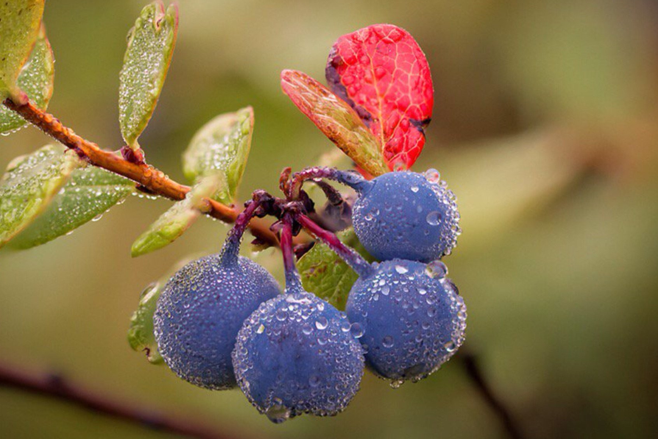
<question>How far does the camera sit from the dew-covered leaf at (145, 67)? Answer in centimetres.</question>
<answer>The depth is 8.2 cm.</answer>
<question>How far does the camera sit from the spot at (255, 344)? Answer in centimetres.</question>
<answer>The depth is 7.4 cm.</answer>
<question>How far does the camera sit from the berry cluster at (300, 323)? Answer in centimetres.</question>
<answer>The depth is 7.4 cm.</answer>
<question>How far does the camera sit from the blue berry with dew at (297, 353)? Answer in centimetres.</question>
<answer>The depth is 7.4 cm.</answer>
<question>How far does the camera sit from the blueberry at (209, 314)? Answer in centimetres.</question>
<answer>The depth is 7.7 cm.</answer>
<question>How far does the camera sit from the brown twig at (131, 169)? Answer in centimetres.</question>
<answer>The depth is 8.3 cm.</answer>
